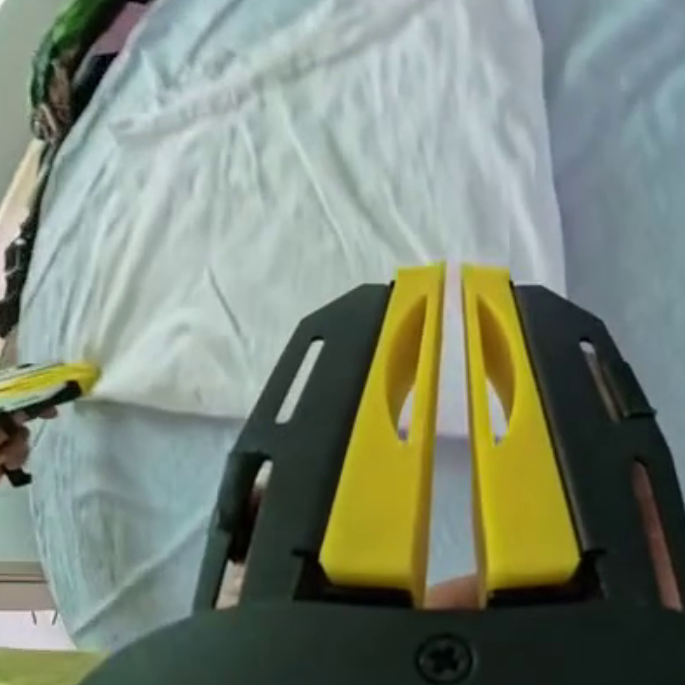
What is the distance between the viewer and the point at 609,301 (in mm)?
232

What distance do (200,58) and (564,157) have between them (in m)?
0.593

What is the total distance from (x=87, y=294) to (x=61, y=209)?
14.84 inches

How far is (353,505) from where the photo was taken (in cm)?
7.1

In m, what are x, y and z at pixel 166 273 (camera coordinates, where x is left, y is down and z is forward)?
(0.191, -0.070, 0.511)

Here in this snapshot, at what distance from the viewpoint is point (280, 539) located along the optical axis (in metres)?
0.069

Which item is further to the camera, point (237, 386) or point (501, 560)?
point (237, 386)

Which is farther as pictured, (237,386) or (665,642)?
(237,386)

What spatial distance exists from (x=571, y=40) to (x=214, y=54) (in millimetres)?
503

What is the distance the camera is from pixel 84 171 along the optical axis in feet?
2.768

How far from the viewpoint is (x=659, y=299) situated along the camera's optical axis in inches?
8.43

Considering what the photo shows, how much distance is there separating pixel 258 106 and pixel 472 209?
0.310 metres

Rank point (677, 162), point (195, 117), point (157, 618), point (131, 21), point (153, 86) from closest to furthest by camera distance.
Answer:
point (677, 162) → point (157, 618) → point (195, 117) → point (153, 86) → point (131, 21)

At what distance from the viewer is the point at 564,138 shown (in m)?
0.261

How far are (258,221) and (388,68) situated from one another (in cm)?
17.2

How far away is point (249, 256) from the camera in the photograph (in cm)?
41.8

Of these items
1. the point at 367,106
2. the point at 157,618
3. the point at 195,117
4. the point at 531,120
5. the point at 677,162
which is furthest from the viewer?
the point at 195,117

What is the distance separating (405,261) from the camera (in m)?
0.302

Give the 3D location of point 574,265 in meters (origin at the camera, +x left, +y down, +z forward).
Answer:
(-0.129, -0.043, 0.248)

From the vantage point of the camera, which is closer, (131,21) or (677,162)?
(677,162)

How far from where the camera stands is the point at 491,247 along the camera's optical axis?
26.6 centimetres

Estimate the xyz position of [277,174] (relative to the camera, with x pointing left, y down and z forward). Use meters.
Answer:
(0.062, -0.148, 0.422)

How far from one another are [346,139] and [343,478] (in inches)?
13.63
